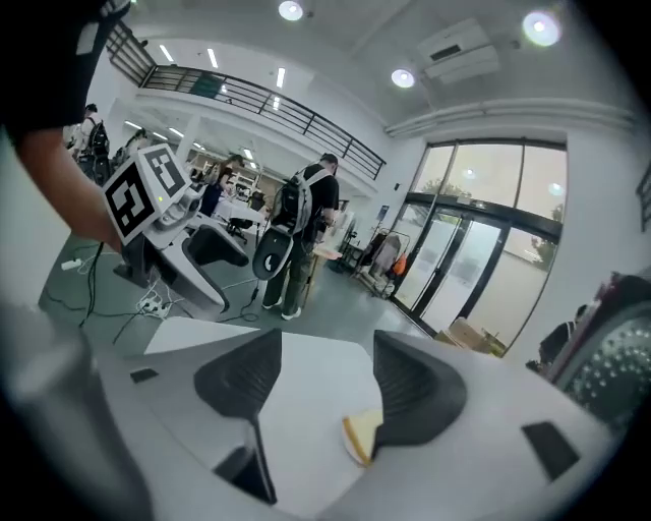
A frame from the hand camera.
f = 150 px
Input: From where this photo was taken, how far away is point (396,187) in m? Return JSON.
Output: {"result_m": 3.78}
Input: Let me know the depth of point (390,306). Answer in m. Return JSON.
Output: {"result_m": 3.16}
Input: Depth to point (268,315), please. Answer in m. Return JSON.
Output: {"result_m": 1.49}
